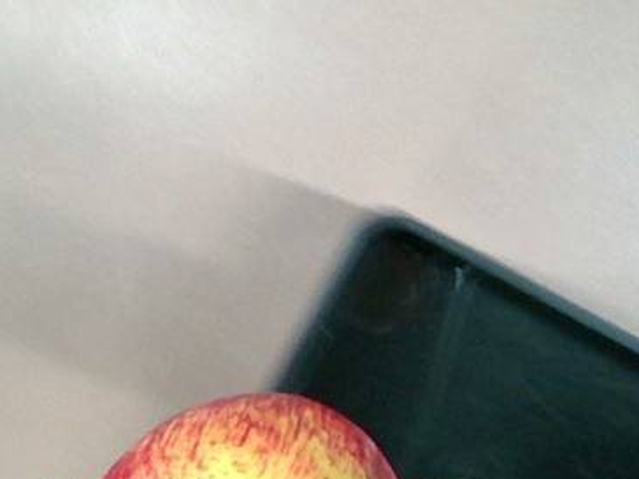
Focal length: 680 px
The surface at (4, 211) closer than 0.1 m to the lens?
no
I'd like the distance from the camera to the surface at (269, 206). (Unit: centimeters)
33.4 cm
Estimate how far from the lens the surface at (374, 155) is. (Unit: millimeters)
324 mm
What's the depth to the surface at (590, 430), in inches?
12.7 in
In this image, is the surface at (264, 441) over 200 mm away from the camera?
no
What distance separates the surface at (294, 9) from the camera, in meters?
0.323 m
